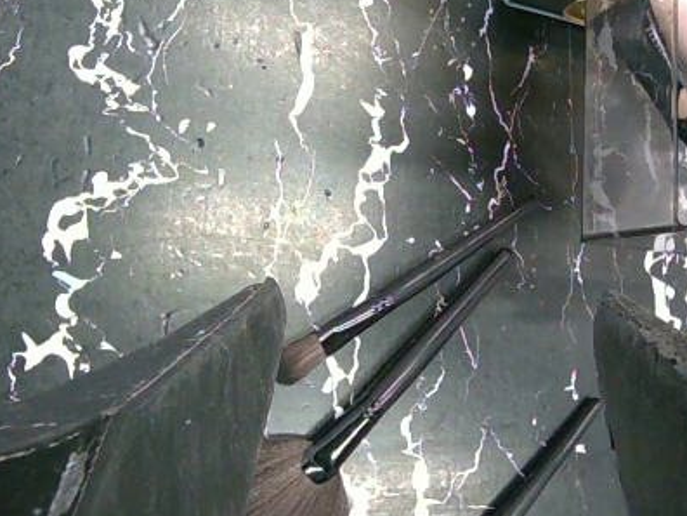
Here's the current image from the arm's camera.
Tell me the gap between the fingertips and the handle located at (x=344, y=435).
0.185 m
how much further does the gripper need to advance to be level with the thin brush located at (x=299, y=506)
0.011 m
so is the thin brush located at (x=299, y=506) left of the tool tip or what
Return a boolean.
true
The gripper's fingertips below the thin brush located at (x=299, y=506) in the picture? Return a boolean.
false
